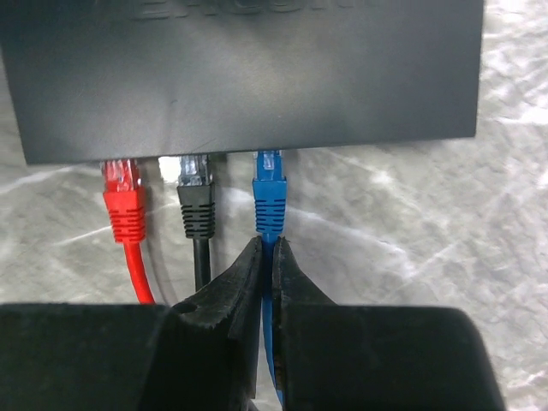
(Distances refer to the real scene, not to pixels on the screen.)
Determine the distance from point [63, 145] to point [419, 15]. Point [63, 145] and point [419, 15] are 5 inches apart.
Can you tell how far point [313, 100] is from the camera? The camera is separated from point [313, 100] by 5 inches.
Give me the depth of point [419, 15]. Point [419, 15] appears at a camera distance of 5 inches.
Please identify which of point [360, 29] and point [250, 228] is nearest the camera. Depth-wise, of point [360, 29] and point [250, 228], the nearer is point [360, 29].
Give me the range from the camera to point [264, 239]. The range from the camera to point [264, 239] is 6 inches.
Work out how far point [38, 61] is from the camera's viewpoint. In camera coordinates, point [38, 61] has a depth of 4 inches.
